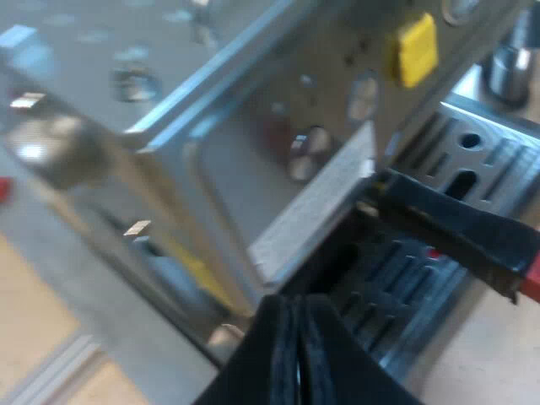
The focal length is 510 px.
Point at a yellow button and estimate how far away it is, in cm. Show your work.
Location: (417, 40)
Edges: (415, 23), (420, 82)
Apparent size = √((420 - 415)² + (82 - 23)²) = 59 px
Actual size ≈ 2.3 cm
Depth = focal length · actual size / apparent size = 510 · 2.3 / 59 = 19.9 cm
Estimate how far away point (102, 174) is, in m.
0.188
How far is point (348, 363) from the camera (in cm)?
8.5
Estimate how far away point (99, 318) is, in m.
0.434
